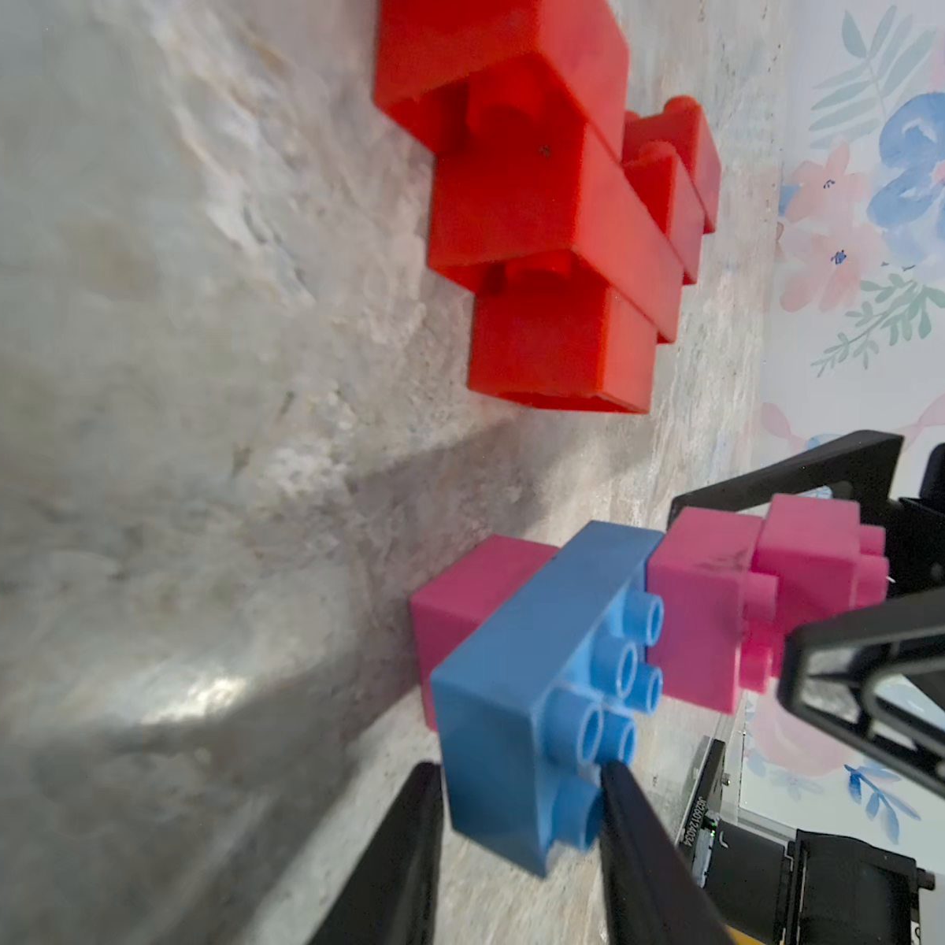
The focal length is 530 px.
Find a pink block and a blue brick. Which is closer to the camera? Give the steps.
Pink block: at (451, 605), depth ≈ 10.0 cm
Blue brick: at (541, 687), depth ≈ 7.7 cm
Compare the depths: 7.7 < 10.0
Answer: blue brick
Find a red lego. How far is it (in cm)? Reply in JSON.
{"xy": [677, 126], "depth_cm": 13.6}
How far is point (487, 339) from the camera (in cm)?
10.8
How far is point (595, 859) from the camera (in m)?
0.212
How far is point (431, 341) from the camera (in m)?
0.099
